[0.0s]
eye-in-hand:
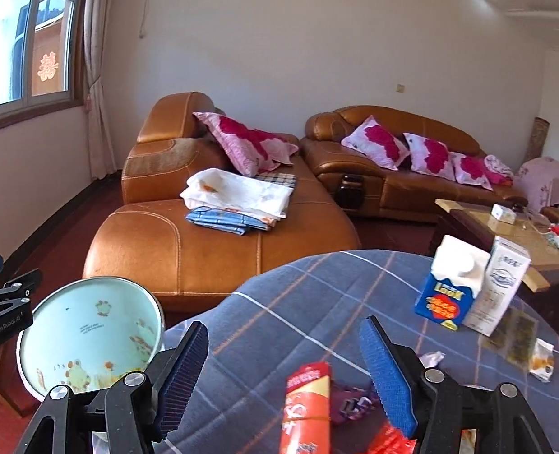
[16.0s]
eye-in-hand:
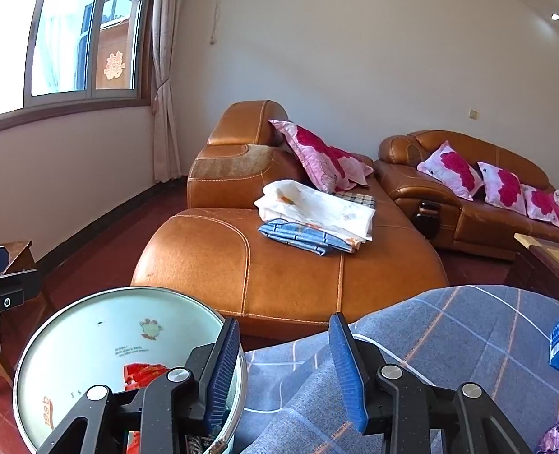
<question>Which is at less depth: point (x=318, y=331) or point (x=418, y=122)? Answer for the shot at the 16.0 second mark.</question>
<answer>Point (x=318, y=331)</answer>
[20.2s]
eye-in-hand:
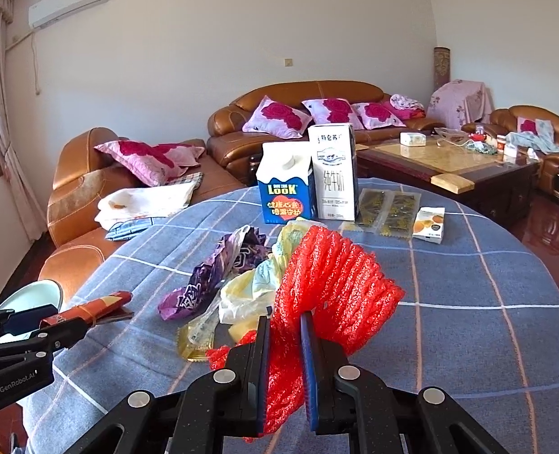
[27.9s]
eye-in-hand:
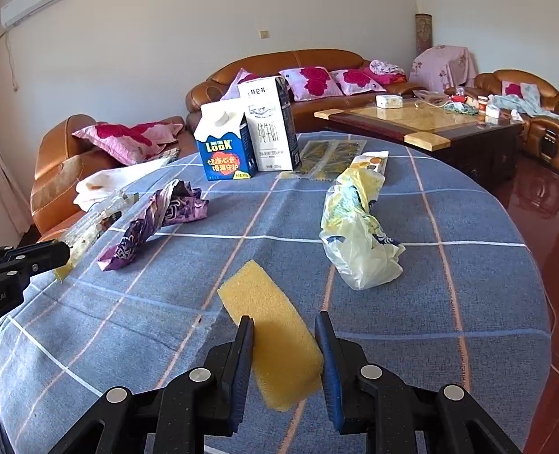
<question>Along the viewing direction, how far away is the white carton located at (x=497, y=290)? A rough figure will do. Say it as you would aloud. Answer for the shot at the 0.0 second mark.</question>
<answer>Twenty-seven centimetres</answer>
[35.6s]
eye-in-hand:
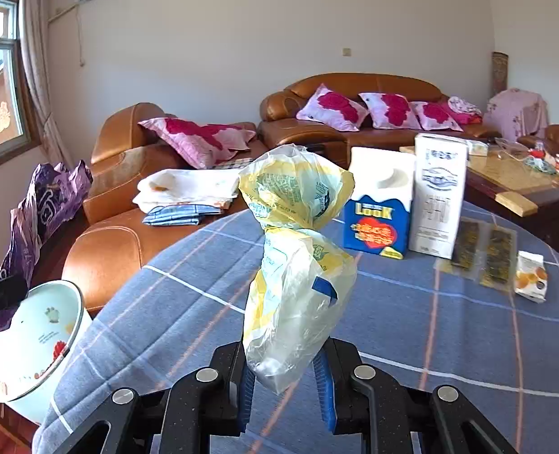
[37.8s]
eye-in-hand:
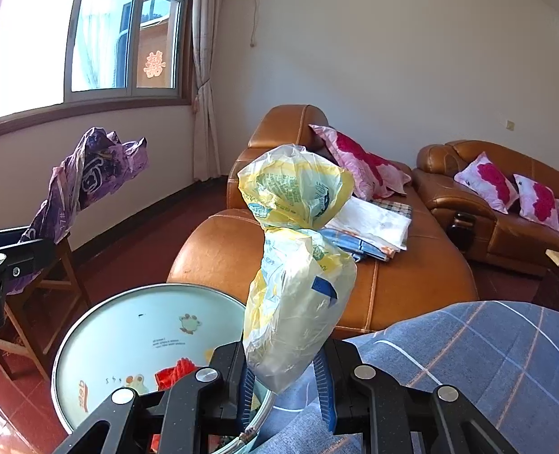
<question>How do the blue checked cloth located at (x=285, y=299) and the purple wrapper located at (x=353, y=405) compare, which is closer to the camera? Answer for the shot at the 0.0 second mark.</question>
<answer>The purple wrapper</answer>
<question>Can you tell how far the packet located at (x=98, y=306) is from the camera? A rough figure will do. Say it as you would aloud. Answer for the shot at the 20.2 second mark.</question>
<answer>Nineteen centimetres</answer>
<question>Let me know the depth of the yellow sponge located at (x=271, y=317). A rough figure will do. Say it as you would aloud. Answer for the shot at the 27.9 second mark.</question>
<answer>Twelve centimetres</answer>
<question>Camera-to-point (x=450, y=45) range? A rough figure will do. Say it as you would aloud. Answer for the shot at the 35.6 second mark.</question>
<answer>Two hundred forty-five centimetres</answer>
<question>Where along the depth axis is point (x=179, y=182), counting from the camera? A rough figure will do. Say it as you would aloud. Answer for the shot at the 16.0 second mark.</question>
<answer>Two hundred sixty-two centimetres</answer>
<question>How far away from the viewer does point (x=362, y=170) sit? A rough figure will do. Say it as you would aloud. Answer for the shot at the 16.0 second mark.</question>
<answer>One hundred seventy-three centimetres</answer>
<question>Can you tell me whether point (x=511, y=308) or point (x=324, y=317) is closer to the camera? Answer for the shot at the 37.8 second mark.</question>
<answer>Point (x=324, y=317)</answer>
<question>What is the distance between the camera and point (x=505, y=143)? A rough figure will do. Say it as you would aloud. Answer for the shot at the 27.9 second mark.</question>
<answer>One hundred twenty-two centimetres</answer>
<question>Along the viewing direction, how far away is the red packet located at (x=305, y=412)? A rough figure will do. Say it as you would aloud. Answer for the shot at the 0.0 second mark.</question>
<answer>Nineteen centimetres</answer>
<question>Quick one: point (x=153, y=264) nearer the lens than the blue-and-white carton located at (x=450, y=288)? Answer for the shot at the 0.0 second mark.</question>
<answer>Nope</answer>
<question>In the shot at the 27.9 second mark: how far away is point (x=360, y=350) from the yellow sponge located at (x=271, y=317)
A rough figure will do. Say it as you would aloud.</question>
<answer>Four centimetres</answer>
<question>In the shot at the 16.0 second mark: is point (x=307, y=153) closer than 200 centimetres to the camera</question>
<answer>Yep</answer>
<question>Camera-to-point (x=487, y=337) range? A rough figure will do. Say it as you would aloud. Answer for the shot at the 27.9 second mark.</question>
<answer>Twelve centimetres</answer>
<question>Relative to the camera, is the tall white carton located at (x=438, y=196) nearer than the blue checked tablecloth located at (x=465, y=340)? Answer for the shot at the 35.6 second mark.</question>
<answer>Nope</answer>
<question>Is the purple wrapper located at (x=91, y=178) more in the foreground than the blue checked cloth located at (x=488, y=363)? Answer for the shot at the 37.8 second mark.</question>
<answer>Yep</answer>
